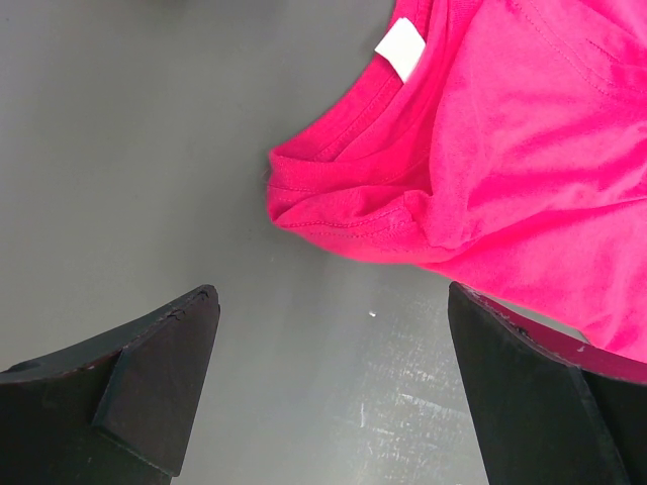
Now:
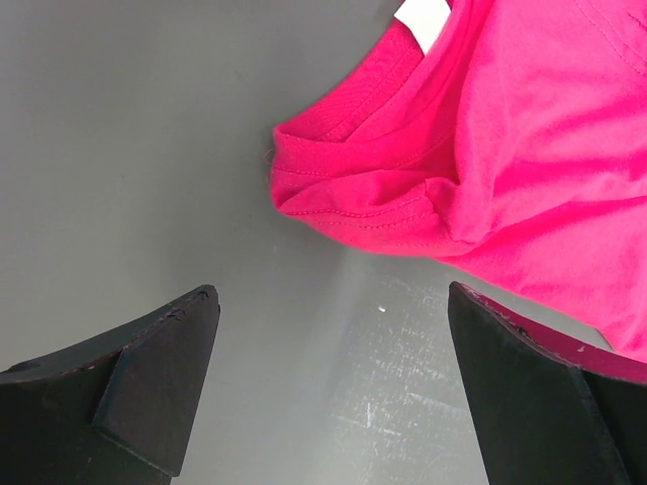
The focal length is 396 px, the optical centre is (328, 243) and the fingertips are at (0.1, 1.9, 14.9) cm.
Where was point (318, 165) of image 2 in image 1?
[309, 183]
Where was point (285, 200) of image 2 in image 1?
[280, 214]
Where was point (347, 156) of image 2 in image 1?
[335, 173]
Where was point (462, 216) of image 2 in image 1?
[437, 224]
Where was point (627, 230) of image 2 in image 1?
[600, 236]
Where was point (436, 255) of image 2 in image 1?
[419, 261]
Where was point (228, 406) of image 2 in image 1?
[230, 408]
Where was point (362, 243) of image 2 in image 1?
[350, 251]
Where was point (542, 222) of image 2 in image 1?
[519, 230]
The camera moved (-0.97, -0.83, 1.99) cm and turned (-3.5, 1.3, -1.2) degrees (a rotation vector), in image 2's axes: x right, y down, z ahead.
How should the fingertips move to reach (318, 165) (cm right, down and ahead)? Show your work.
In image 1: (309, 183)
Lens distortion: small
Corrected for the turn = (309, 183) rotated by (3.5, -1.3, 1.2) degrees = (301, 157)
Shift in x = 301 - 318 = -17 px
Pixels from centre = 301 - 328 = -27 px
Depth = (focal length * move right - pixels from centre * move ahead) / shift = (396 * (-0.97) - (-27) * 1.99) / (-17) = (-384.12 - (-53.73)) / (-17) = -330.39 / (-17) = 19.4 cm
Right of the camera = (x - centre x) * depth / focal length = (318 - 328) * 19.4 / 396 = -0.5 cm
Down from the camera = (y - centre y) * depth / focal length = (165 - 243) * 19.4 / 396 = -3.8 cm
Offset = (right, down, depth) - fingertips = (-0.5, -3.8, 19.4) - (0.1, 1.9, 14.9) = (-0.6, -5.7, 4.5) cm
Is that point where the fingertips would close? no
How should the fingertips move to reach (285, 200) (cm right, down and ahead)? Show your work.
In image 1: (280, 214)
Lens distortion: small
Corrected for the turn = (280, 214) rotated by (3.5, -1.3, 1.2) degrees = (271, 188)
Shift in x = 271 - 285 = -14 px
Pixels from centre = 271 - 328 = -57 px
Depth = (focal length * move right - pixels from centre * move ahead) / shift = (396 * (-0.97) - (-57) * 1.99) / (-14) = (-384.12 - (-113.43)) / (-14) = -270.69 / (-14) = 19.3 cm
Right of the camera = (x - centre x) * depth / focal length = (285 - 328) * 19.3 / 396 = -2.1 cm
Down from the camera = (y - centre y) * depth / focal length = (200 - 243) * 19.3 / 396 = -2.1 cm
Offset = (right, down, depth) - fingertips = (-2.1, -2.1, 19.3) - (0.1, 1.9, 14.9) = (-2.2, -4.0, 4.4) cm
Is that point where the fingertips would close? no
